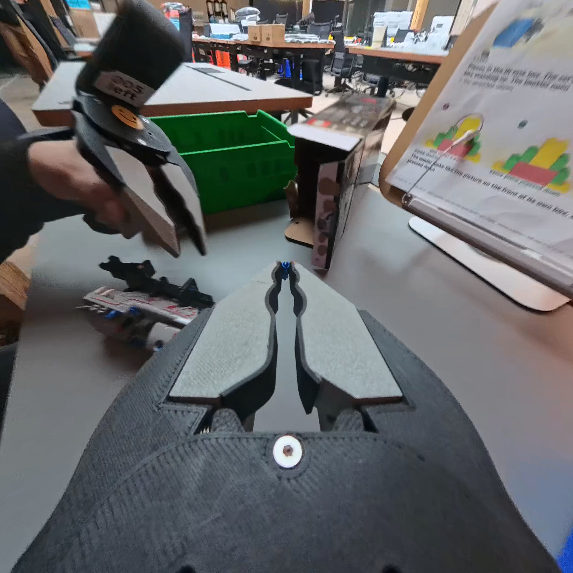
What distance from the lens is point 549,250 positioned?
24.0cm

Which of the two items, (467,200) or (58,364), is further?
(467,200)

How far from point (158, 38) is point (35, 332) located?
29.9 centimetres

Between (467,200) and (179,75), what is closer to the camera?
(467,200)

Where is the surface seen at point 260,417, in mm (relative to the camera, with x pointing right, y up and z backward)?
(-23, -111, -205)

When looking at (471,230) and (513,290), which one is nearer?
(471,230)

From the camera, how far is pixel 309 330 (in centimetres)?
8.7

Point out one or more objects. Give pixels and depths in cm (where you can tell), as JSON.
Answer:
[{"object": "small blue pin", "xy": [284, 267]}, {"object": "half-built model", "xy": [149, 302], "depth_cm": 22.0}, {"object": "bench", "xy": [387, 325]}]

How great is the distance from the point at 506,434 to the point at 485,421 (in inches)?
0.62

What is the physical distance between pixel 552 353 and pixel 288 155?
0.430 m

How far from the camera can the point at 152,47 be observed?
187 mm

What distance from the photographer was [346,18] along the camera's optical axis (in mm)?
4947

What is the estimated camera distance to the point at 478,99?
0.921 feet

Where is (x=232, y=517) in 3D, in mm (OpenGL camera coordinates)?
(-9, -40, -41)

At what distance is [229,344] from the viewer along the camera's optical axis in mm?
79

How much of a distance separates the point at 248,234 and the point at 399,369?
1.132 ft

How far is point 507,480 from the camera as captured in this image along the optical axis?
7.13 inches

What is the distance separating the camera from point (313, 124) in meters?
0.310
